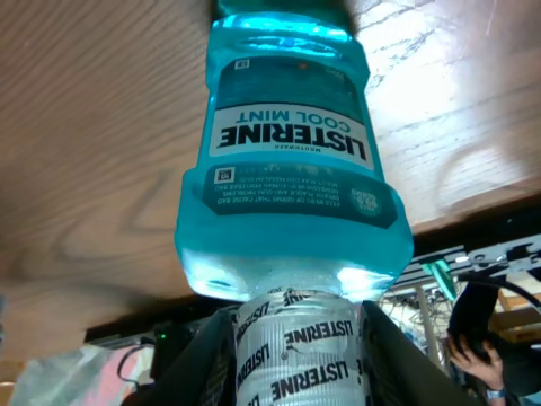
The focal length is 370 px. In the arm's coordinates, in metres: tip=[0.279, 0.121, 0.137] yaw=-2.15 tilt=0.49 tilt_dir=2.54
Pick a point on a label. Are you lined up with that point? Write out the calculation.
Label: at (249, 187)
Where the gripper would land: (287, 289)
Error right in the image ≈ -0.012 m
Error up in the image ≈ 0.014 m
Image right, in the arm's axes = (cos(yaw), sin(yaw)) = (cos(-2.15), sin(-2.15)) = (-0.547, -0.837)
Image up, in the arm's axes = (-sin(yaw), cos(yaw)) = (0.837, -0.547)
Move = error right × image right + error up × image up = -0.012 × (-0.547, -0.837) + 0.014 × (0.837, -0.547) = (0.018, 0.002) m
Target = tip + move = (0.279, 0.121) + (0.018, 0.002) = (0.297, 0.123) m
Distance to move = √(0.018² + 0.002²) = 0.018 m
Lined up (within 0.02 m)? 0.018 < 0.02, so yes
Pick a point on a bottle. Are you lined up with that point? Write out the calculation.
Bottle: at (292, 215)
Where the gripper would land: (287, 289)
Error right in the image ≈ 0.001 m
Error up in the image ≈ 0.013 m
Image right, in the arm's axes = (cos(yaw), sin(yaw)) = (cos(-2.15), sin(-2.15)) = (-0.547, -0.837)
Image up, in the arm's axes = (-sin(yaw), cos(yaw)) = (0.837, -0.547)
Move = error right × image right + error up × image up = 0.001 × (-0.547, -0.837) + 0.013 × (0.837, -0.547) = (0.010, -0.008) m
Target = tip + move = (0.279, 0.121) + (0.010, -0.008) = (0.289, 0.113) m
Distance to move = √(0.010² + (-0.008)²) = 0.013 m
Lined up (within 0.02 m)? 0.013 < 0.02, so yes
